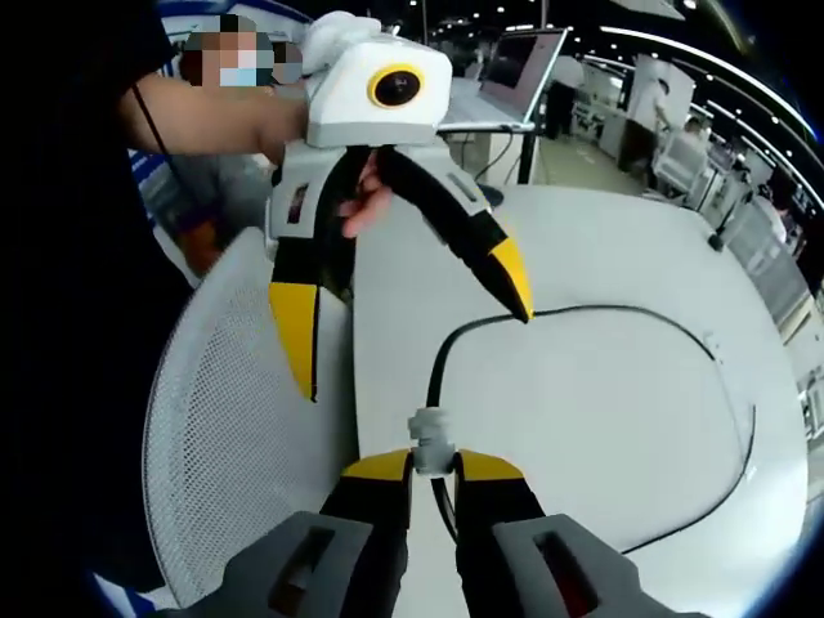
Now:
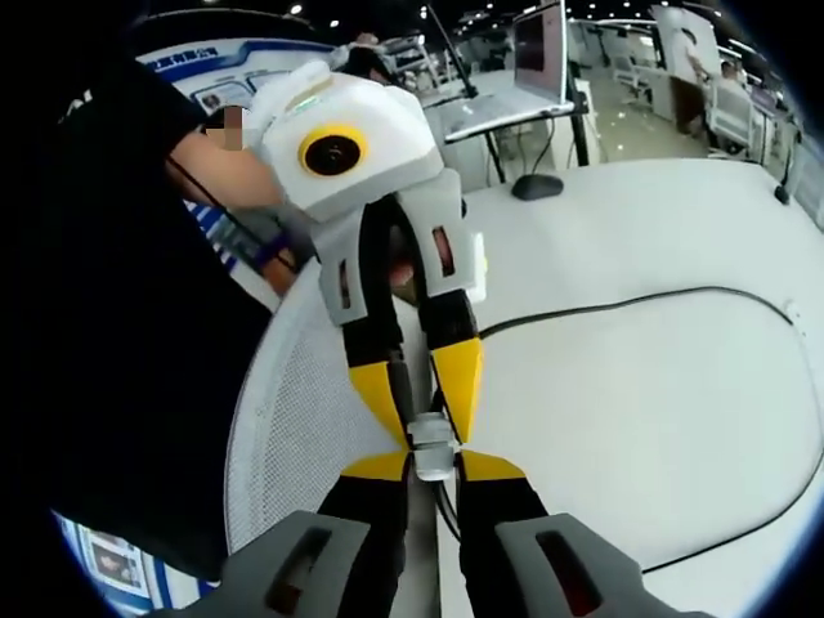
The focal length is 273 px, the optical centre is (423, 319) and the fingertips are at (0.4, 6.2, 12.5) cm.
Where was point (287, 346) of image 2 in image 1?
[208, 329]
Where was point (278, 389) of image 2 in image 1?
[196, 378]
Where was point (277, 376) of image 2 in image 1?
[195, 363]
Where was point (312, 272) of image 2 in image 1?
[245, 243]
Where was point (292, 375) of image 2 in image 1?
[211, 363]
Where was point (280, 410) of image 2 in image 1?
[197, 402]
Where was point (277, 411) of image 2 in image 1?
[195, 403]
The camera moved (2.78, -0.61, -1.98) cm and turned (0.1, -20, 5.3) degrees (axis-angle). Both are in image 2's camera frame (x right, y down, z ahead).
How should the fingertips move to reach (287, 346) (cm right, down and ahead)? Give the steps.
Same point in image 1: (208, 329)
Lens distortion: too large to triangulate
Estimated depth: about 25.0 cm
Right of the camera: about -13.7 cm
Down from the camera: about 2.8 cm
From the fingertips = (right, down, depth) - fingertips = (-13.7, 2.8, 25.0) - (0.4, 6.2, 12.5) = (-14.1, -3.4, 12.5) cm
Is that point where the fingertips would close? no
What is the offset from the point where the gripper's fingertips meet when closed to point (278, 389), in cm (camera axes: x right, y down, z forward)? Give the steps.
Same point in image 1: (196, 378)
Lens distortion: too large to triangulate
Estimated depth: about 23.1 cm
Right of the camera: about -14.0 cm
Down from the camera: about 6.8 cm
From the fingertips = (right, down, depth) - fingertips = (-14.0, 6.8, 23.1) - (0.4, 6.2, 12.5) = (-14.4, 0.6, 10.6) cm
Is that point where the fingertips would close? no
